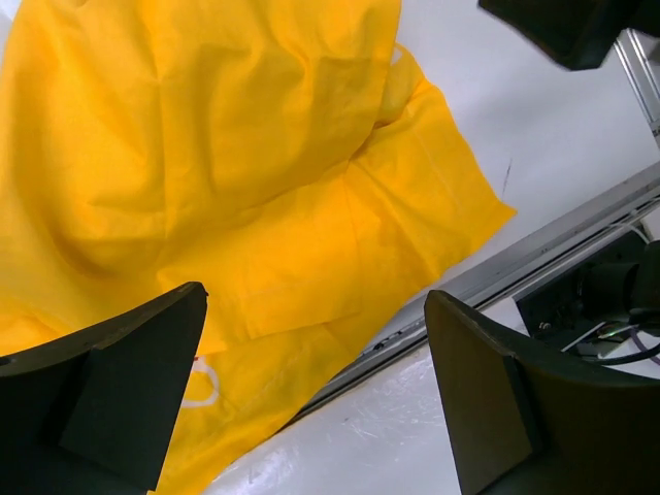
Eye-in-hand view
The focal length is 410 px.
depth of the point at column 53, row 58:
9.7 inches
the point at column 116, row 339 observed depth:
3.6 inches
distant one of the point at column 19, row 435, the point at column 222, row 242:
The point at column 222, row 242
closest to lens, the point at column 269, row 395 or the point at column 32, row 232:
The point at column 32, row 232
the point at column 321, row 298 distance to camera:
15.4 inches
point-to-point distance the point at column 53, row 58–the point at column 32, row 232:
4.3 inches
